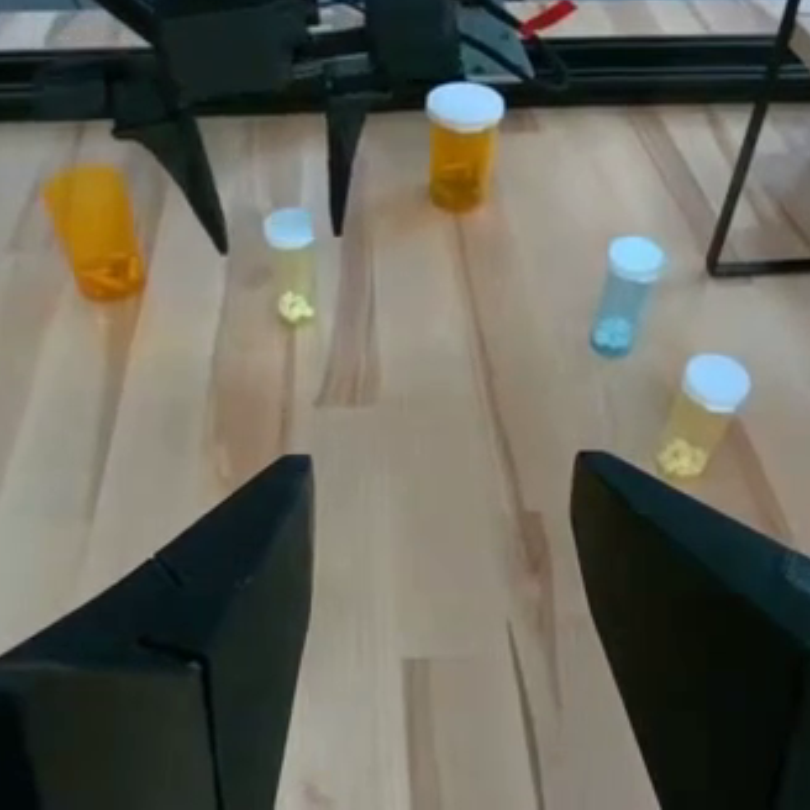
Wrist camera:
Operator: Looking at the picture, what's the actual width of the yellowish bottle @ (465, 104) in centimeters? Leave out the unit.
Robot: 3.9
Operator: length the yellowish bottle @ (465, 104) please
Measure in centimeters. Leave out the unit.
Robot: 7.5
Operator: Along the viewing direction, how far away is the yellowish bottle @ (465, 104) in centimeters? Leave out the unit.
Robot: 47.5
Operator: Work out how far the yellowish bottle @ (465, 104) is from the bluish-white cap @ (633, 253). Measure in centimeters. Leave out the unit.
Robot: 15.1
